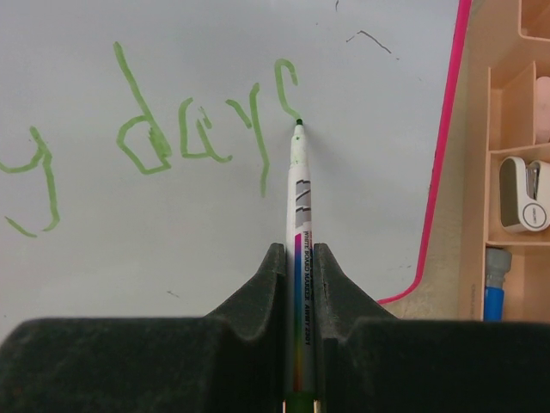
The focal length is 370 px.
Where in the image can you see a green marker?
[298, 184]

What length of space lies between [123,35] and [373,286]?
234 millimetres

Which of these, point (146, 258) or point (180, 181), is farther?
point (146, 258)

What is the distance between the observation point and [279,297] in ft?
0.313

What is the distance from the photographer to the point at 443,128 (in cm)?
20.1

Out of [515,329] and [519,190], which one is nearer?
[515,329]

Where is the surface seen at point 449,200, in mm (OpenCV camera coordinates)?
(169, -5, 348)

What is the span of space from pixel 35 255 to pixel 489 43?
15.66 inches

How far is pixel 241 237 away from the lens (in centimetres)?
23.4

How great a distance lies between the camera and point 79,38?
0.153m

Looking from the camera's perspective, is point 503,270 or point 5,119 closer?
point 5,119

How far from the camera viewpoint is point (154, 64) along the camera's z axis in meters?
0.162

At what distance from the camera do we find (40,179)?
191 mm

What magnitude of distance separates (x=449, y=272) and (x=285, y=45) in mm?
268

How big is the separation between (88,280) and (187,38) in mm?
163

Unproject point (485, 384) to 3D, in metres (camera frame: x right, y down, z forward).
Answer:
(0.018, 0.015, 0.030)

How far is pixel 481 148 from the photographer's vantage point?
12.67 inches

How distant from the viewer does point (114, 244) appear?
0.224 m
